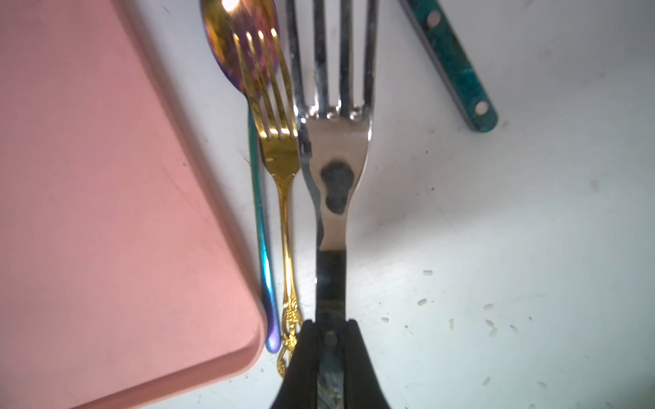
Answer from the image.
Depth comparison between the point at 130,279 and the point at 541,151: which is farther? That would be the point at 130,279.
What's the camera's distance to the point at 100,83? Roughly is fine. It's 14 centimetres away.
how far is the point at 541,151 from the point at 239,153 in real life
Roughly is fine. I'd say 17 centimetres.
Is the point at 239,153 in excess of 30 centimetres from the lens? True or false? false
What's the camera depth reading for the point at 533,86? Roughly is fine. Looks like 12 centimetres.
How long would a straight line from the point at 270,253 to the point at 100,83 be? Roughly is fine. 14 centimetres or so.
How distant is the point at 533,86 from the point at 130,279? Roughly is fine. Just about 27 centimetres.
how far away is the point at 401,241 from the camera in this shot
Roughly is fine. Around 14 centimetres.
